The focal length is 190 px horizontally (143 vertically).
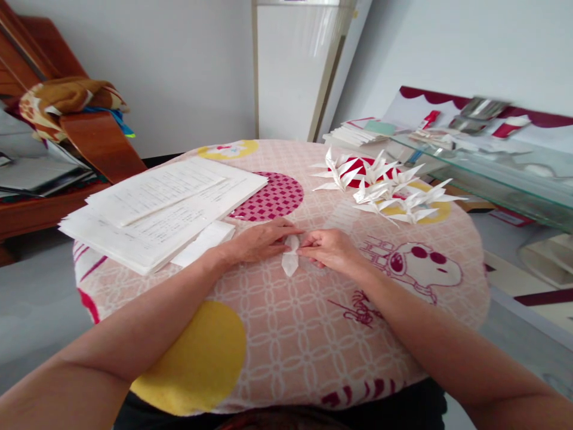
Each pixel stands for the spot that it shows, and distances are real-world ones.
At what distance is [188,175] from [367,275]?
49.0 cm

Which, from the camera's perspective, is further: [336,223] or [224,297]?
[336,223]

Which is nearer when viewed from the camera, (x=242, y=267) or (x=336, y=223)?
(x=242, y=267)

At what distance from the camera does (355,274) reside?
258 millimetres

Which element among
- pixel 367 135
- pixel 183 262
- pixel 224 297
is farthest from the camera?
pixel 367 135

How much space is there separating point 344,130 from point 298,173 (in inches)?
23.20

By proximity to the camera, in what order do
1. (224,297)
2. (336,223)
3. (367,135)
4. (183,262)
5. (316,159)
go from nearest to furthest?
(224,297)
(183,262)
(336,223)
(316,159)
(367,135)

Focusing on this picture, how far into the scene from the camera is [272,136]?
1489mm

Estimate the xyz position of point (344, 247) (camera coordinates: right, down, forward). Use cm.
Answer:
(8.4, 6.3, 27.6)

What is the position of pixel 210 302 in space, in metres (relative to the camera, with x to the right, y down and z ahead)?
(-0.111, 0.169, 0.264)

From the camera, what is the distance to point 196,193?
0.44 meters

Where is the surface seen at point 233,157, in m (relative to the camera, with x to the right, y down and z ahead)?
(-0.169, -0.242, 0.600)

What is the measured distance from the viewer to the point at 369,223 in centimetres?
42.2

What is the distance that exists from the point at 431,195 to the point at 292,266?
39.7 cm

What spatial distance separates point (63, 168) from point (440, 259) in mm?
1247

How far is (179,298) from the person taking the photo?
21.8cm

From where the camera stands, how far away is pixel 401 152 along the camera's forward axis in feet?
3.58

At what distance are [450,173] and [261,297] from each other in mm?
1279

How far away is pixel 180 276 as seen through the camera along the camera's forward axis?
0.23 m

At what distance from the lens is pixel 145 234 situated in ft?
1.10

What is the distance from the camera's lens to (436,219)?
44.8 cm

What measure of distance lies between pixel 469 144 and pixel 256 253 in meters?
0.94

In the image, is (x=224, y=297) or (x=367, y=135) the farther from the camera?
(x=367, y=135)
